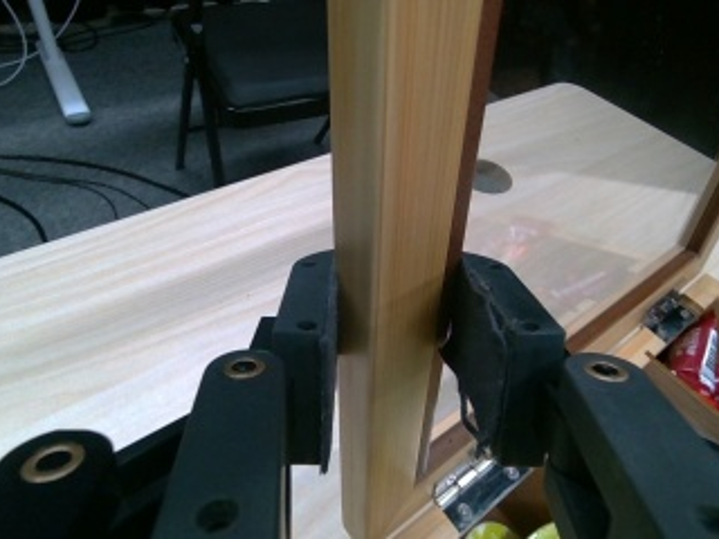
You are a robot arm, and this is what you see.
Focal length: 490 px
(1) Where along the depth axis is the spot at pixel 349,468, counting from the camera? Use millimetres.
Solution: 118 mm
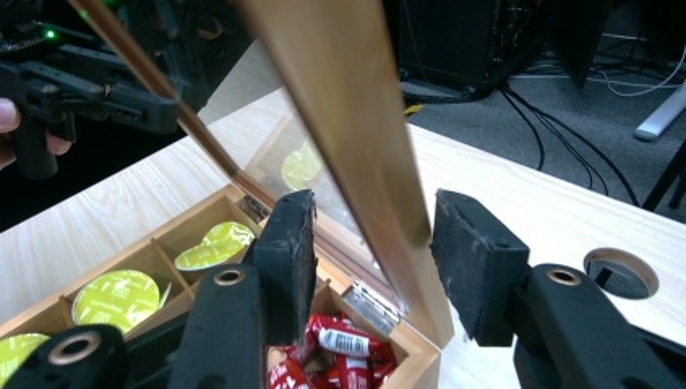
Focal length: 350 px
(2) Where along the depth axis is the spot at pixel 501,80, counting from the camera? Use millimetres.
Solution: 1698 mm
